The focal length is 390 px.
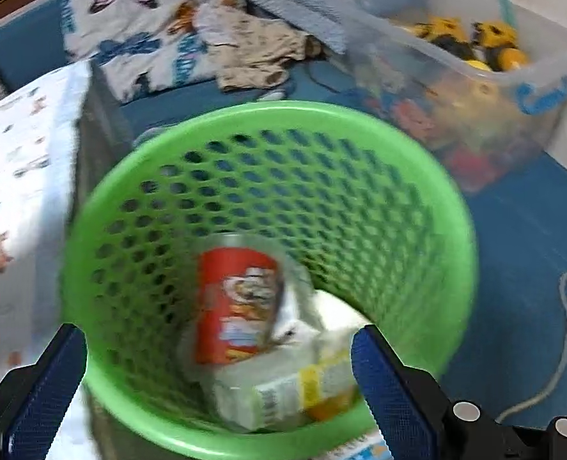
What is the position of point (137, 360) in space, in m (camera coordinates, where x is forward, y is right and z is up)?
(0.255, -0.101, -0.094)

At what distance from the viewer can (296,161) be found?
348 mm

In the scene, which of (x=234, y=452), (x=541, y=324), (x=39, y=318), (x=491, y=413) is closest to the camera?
(x=234, y=452)

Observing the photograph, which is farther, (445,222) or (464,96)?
(464,96)

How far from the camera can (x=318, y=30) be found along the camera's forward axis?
0.909 meters

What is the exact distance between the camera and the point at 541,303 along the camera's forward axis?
47.3 cm

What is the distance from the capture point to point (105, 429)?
0.581 ft

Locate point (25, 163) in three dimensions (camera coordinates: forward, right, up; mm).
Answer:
(356, -276, 73)

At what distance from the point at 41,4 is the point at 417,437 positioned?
141.8cm

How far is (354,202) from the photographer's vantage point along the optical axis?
0.346m

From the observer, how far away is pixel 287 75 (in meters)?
0.934

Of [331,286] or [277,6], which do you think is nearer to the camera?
[331,286]

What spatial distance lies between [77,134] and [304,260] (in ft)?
0.952

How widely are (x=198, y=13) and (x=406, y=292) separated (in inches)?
40.87

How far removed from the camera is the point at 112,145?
1.775 ft

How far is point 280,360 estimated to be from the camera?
1.015 feet

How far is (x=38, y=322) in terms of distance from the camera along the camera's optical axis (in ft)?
0.725

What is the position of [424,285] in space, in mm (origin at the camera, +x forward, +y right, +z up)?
(262, 99, -38)

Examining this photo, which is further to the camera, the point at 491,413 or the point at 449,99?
the point at 449,99

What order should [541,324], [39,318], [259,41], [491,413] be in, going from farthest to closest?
1. [259,41]
2. [541,324]
3. [491,413]
4. [39,318]

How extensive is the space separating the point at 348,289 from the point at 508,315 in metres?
0.252

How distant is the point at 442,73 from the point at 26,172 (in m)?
0.572

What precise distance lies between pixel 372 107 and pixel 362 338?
2.456 feet
